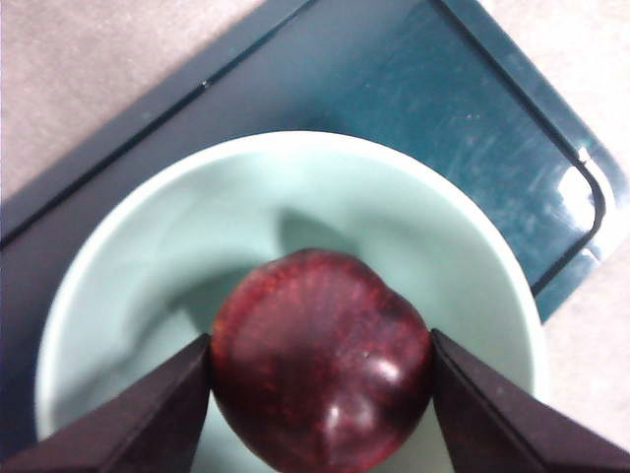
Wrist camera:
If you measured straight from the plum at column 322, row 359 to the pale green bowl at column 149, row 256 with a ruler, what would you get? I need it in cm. 5.9 cm
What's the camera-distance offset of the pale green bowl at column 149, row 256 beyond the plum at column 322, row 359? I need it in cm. 2.6 cm
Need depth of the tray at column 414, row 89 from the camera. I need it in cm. 17.9 cm
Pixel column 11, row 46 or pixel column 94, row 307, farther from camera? Pixel column 11, row 46
